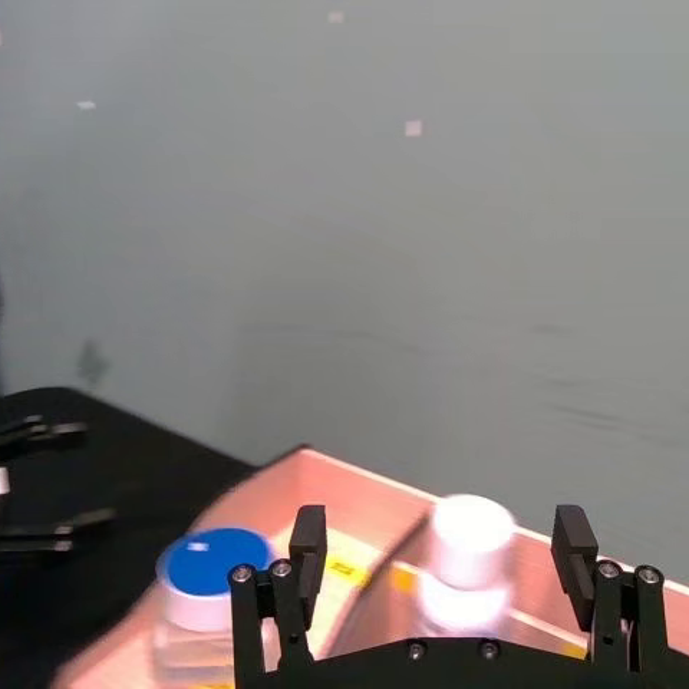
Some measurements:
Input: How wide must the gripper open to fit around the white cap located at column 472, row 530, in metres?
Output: Maybe 0.033 m.
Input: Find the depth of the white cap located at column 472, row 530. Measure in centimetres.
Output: Somewhere near 23.6 cm.
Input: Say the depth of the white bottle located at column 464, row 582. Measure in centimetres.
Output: That's 23.2 cm.
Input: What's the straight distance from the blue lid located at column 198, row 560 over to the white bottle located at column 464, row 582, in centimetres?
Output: Best guess: 13.0 cm.
